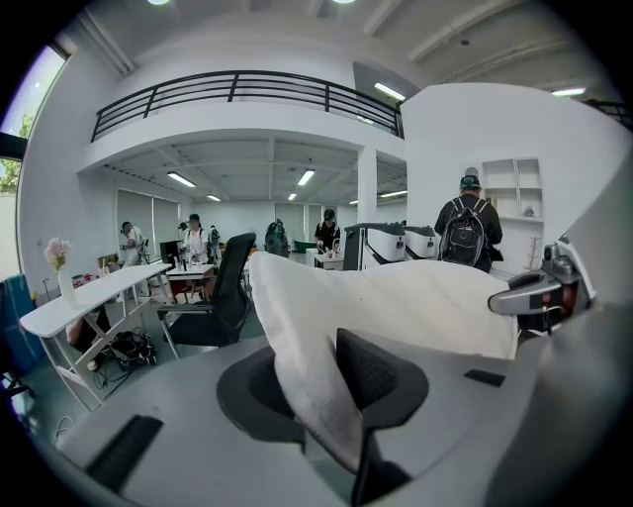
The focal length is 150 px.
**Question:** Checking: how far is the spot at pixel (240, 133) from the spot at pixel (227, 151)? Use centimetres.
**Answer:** ~115.5 cm

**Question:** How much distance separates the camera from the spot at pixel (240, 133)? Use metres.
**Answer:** ~1.590 m

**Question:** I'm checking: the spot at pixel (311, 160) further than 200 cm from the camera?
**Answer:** yes

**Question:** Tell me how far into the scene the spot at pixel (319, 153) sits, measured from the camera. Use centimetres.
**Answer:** ~284.7 cm

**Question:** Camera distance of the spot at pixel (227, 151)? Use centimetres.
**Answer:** ~237.1 cm

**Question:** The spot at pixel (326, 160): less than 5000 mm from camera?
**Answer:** yes

